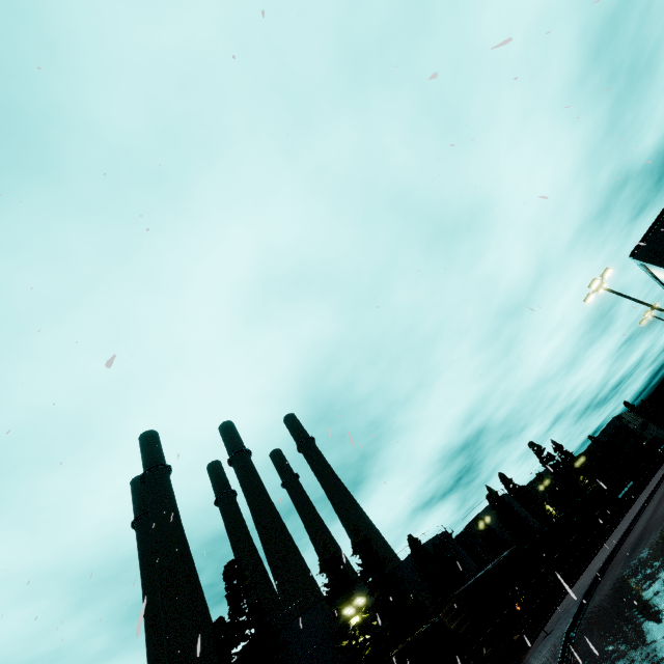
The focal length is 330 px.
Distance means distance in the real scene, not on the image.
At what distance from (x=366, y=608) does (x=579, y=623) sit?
1874 centimetres

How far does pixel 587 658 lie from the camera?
13062 mm

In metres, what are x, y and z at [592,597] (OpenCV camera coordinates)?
(16.77, 17.04, 21.34)

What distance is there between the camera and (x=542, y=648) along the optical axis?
19797 millimetres

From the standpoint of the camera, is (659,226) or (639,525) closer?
(659,226)

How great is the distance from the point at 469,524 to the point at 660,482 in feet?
100.0

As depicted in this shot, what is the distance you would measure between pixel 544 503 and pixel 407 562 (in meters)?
27.9

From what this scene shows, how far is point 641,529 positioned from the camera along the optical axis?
2594cm

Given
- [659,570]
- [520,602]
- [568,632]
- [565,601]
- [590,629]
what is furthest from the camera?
[565,601]

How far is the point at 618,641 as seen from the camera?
461 inches

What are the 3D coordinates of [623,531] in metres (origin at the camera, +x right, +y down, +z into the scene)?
(27.58, 18.93, 31.47)

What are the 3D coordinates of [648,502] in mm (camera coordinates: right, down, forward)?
(34369, 18506, 36000)

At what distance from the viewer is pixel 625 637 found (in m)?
11.5

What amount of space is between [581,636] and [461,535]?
5262 cm

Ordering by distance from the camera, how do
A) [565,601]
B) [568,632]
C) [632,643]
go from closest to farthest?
[632,643] → [568,632] → [565,601]

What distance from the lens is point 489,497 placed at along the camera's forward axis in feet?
190

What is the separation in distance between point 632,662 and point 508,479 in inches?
3039

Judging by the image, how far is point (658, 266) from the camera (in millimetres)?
15508

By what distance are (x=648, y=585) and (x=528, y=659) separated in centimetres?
1188

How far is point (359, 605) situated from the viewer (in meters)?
31.4

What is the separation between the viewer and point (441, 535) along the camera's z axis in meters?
52.3

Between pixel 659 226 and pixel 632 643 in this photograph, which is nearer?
pixel 632 643
